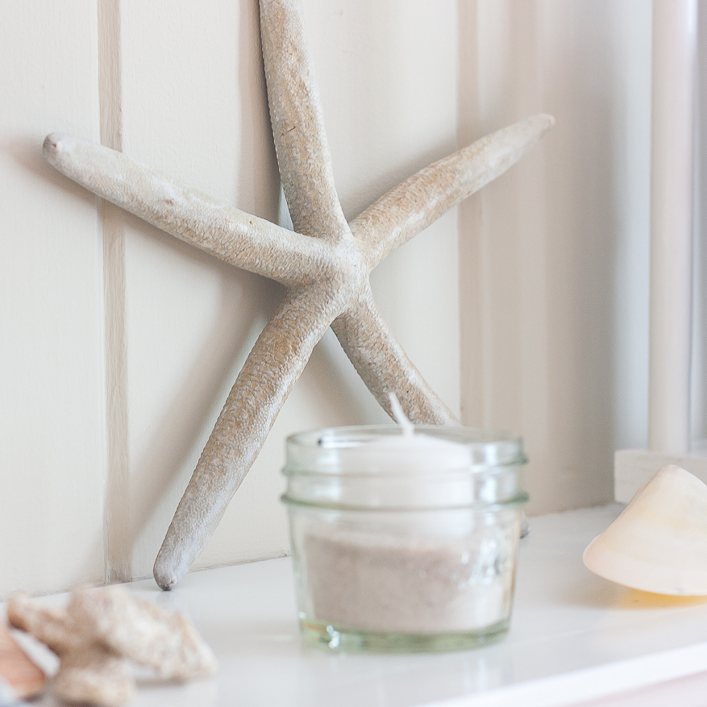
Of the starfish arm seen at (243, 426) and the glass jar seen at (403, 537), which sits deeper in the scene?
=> the starfish arm
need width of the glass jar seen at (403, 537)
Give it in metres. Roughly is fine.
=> around 0.06 meters
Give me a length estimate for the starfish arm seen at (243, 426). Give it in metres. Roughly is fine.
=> around 0.11 meters
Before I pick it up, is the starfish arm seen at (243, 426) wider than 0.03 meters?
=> nope
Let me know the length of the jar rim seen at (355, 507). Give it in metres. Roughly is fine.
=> around 0.07 meters
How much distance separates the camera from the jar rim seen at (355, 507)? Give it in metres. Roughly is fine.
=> around 0.39 meters
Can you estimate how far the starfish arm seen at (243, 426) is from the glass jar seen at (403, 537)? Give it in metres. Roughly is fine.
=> around 0.11 meters
